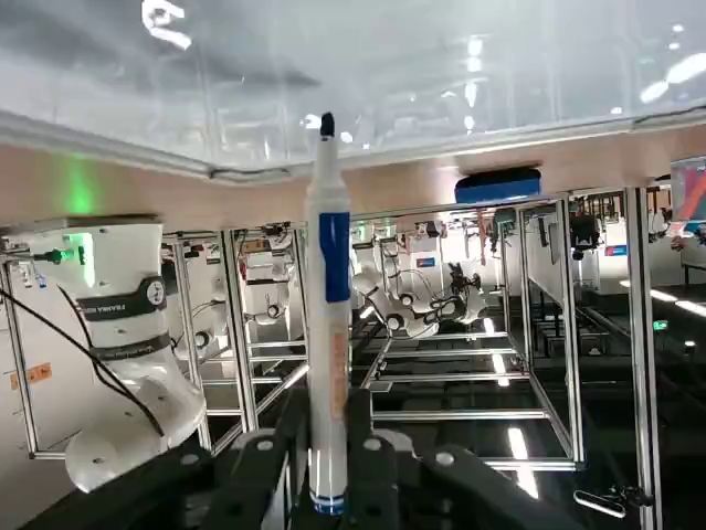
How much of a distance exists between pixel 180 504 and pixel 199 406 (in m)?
0.73

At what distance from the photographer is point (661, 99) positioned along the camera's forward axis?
20.6cm

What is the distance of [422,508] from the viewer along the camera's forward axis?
9.9 cm

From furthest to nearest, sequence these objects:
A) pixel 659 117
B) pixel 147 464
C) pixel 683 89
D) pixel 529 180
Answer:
pixel 529 180 > pixel 659 117 > pixel 683 89 > pixel 147 464

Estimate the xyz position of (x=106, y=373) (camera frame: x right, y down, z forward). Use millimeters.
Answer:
(-365, 161, 628)

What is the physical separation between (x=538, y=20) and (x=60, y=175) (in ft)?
0.98

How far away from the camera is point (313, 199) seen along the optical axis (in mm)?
123

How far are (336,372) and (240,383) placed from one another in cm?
147.3

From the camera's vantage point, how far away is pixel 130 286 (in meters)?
0.64

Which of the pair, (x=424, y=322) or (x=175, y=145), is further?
(x=424, y=322)

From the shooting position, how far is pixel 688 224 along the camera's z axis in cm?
67.8

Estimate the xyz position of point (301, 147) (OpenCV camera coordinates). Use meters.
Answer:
(-0.028, -0.064, 0.235)

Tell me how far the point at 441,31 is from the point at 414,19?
0.038 feet

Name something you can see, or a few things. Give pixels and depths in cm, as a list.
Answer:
- marker (327, 330): 13.1 cm

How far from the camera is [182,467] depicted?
9.8 cm

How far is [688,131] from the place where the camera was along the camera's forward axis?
15.04 inches

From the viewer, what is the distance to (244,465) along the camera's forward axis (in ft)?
0.32

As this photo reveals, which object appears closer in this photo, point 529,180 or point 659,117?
point 659,117
